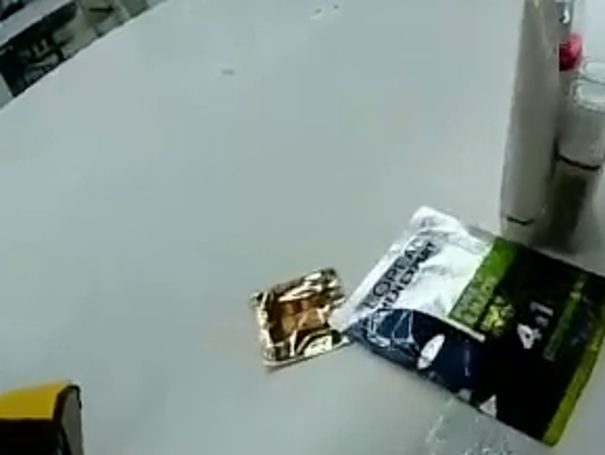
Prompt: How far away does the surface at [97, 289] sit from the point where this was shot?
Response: approximately 357 millimeters

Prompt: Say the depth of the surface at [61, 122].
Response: approximately 630 millimeters

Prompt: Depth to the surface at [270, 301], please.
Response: approximately 306 millimeters

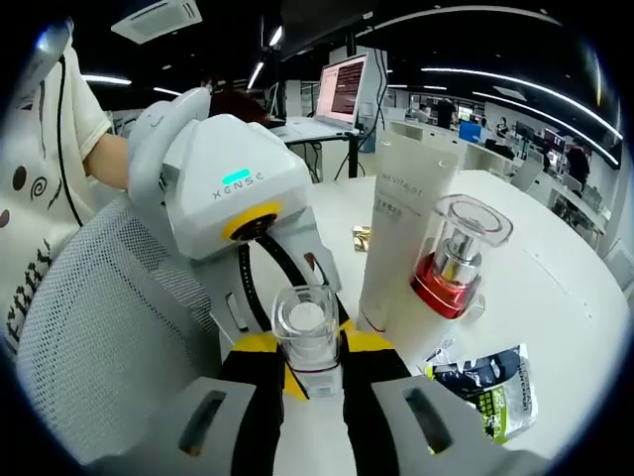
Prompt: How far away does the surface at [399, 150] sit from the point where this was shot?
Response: approximately 106 millimeters

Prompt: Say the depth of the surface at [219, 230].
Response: approximately 71 millimeters

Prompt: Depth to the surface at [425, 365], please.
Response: approximately 158 millimeters

